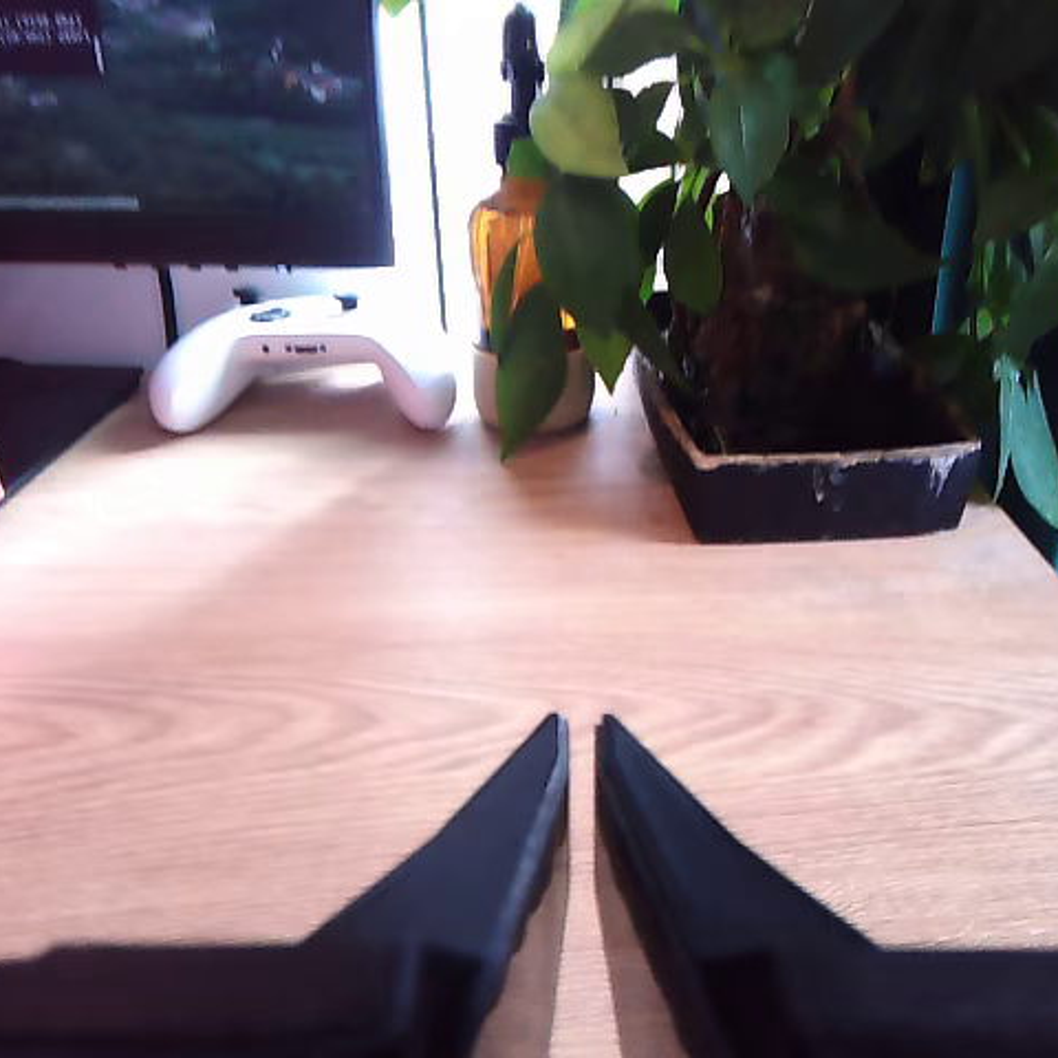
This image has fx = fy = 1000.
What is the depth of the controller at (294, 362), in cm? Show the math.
Real size ~ 15.1 cm
Edges: (157, 364), (454, 361)
Size in pixels = sqrt((454 - 157)**2 + (364 - 361)**2) = 297 px
Distance from the camera = focal length * real size / size in pixels = 1000 * 15.1 / 297 = 50.8 cm
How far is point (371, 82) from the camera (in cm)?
36.7
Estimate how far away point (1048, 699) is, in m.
0.33
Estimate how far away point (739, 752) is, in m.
0.31
